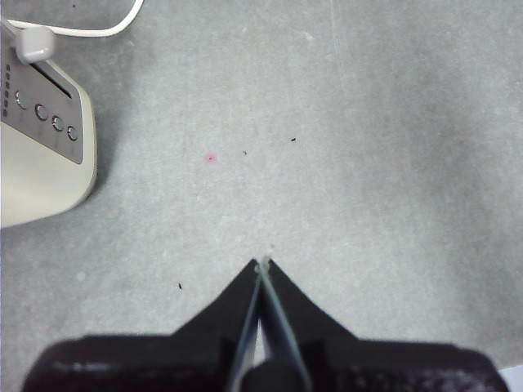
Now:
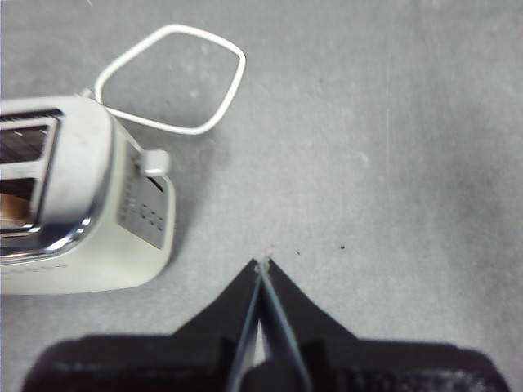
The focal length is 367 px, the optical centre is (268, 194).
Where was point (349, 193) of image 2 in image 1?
[295, 79]
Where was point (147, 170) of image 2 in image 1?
[26, 53]
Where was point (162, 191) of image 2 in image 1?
[69, 96]
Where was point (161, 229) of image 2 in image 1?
[74, 140]
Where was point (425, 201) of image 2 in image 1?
[380, 74]
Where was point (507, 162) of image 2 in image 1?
[465, 20]
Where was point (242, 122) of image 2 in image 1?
[163, 15]
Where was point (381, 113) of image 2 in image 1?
out of view
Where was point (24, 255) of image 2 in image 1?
out of view
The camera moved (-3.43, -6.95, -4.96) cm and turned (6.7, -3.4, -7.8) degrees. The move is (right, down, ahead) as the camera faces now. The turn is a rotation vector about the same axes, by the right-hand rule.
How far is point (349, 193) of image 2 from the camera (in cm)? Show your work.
Same point in image 1: (295, 79)
Lens distortion: small
Without the rotation = (295, 79) rotated by (-6.7, 3.4, 7.8) degrees = (328, 130)
Shift in y = 130 - 193 = -63 px
Pixels from centre = 130 - 194 = -64 px
Depth = (focal length · move down - pixels from centre · move ahead) / shift = (367 · (-6.95) - (-64) · (-4.96)) / (-63) = (-2550.65 - 317.44) / (-63) = -2868.09 / (-63) = 45.5 cm
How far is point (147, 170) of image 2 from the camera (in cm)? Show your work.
Same point in image 1: (26, 53)
Lens distortion: small
Without the rotation = (26, 53) rotated by (-6.7, 3.4, 7.8) degrees = (82, 77)
Shift in y = 77 - 170 = -93 px
Pixels from centre = 77 - 194 = -117 px
Depth = (focal length · move down - pixels from centre · move ahead) / shift = (367 · (-6.95) - (-117) · (-4.96)) / (-93) = (-2550.65 - 580.32) / (-93) = -3130.97 / (-93) = 33.7 cm
